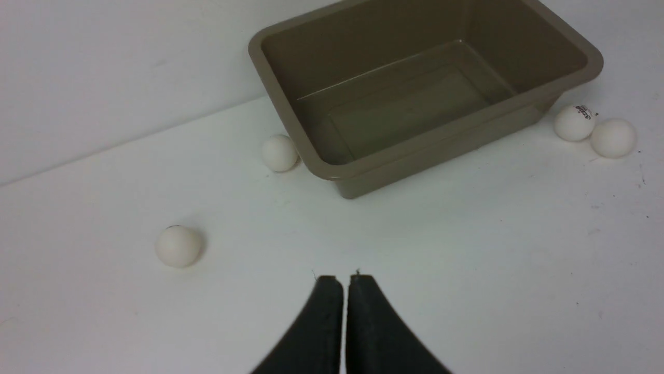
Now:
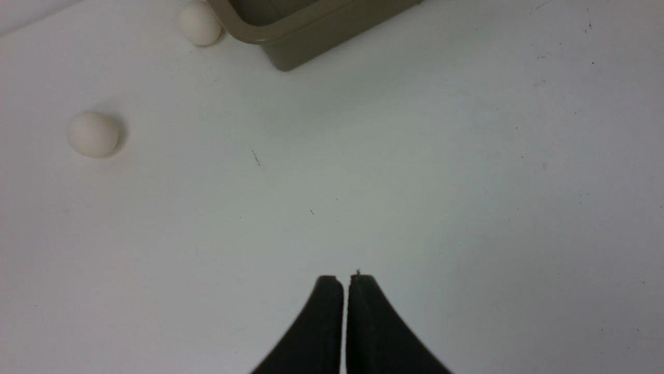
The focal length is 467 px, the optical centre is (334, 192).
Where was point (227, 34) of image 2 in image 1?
[302, 164]
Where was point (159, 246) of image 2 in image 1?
[220, 358]
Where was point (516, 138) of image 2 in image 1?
[571, 283]
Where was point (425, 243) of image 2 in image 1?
out of view
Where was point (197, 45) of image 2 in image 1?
[274, 171]
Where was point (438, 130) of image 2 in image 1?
[493, 268]
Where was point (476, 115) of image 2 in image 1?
[531, 257]
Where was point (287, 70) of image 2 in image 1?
[352, 198]
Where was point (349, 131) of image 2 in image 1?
[407, 260]
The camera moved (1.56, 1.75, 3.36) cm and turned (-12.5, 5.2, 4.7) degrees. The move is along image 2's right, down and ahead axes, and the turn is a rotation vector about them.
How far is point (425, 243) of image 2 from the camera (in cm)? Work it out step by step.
Match in image 1: out of view, so can't triangulate
Depth ~ 37.9 cm
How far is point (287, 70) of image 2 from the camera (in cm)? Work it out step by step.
Match in image 1: (352, 198)
Lens distortion: small
Without the rotation = (352, 198) rotated by (12.5, -5.2, -4.7) degrees = (306, 95)
Disparity in y = 95 - 70 = 25 px
Pixels from centre = 95 - 192 = -97 px
Depth = (focal length * move down - pixels from centre * move ahead) / disparity = (467 * 1.75 - (-97) * 3.36) / 25 = (817.25 - (-325.92)) / 25 = 1143.17 / 25 = 45.7 cm
